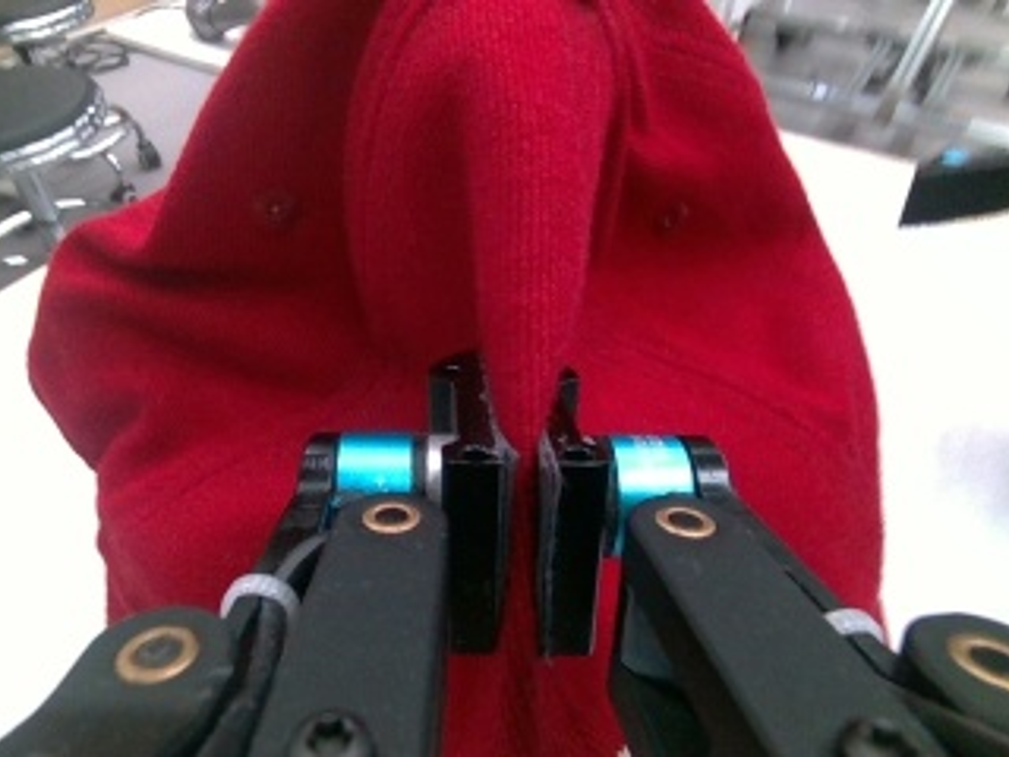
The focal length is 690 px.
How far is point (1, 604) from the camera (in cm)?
26.5
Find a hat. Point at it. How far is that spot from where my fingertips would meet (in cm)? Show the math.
Where the fingertips would meet: pixel (487, 424), depth ≈ 11.4 cm
Hat: pixel (487, 178), depth ≈ 9.4 cm
Ahead = object depth − fingertip depth = 9.4 − 11.4 = -2.0 cm
Right of the fingertips ≈ -0.2 cm
Down from the fingertips ≈ -3.5 cm
Distance = √(ahead² + right² + down²) = √((-2.0)² + (-0.2)² + (-3.5)²) = 4.0 cm
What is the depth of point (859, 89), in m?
2.437
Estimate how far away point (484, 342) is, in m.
0.097
